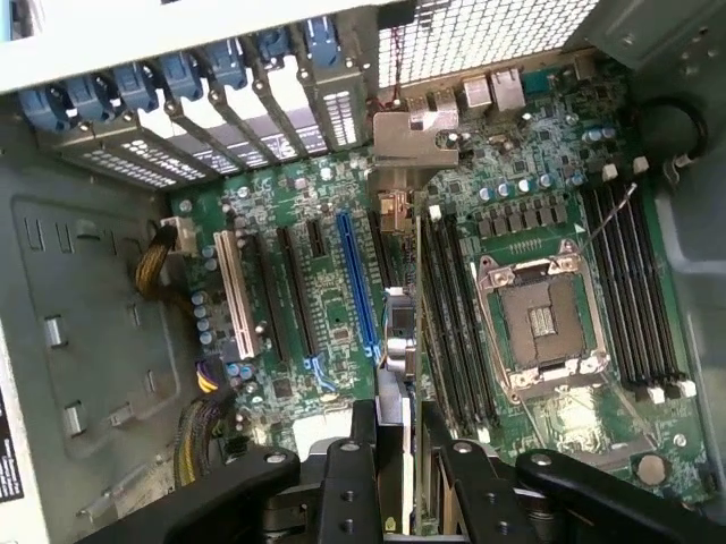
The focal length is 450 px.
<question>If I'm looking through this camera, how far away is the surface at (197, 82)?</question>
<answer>~7 inches</answer>
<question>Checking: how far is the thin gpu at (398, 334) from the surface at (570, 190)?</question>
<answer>~8 inches</answer>
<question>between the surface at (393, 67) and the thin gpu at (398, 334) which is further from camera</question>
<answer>the surface at (393, 67)</answer>
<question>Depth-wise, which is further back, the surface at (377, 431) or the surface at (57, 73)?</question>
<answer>the surface at (57, 73)</answer>
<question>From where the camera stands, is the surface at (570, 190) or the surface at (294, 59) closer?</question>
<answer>the surface at (294, 59)</answer>
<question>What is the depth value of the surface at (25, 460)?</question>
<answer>~6 inches</answer>
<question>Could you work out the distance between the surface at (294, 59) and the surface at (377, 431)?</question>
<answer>~6 inches</answer>
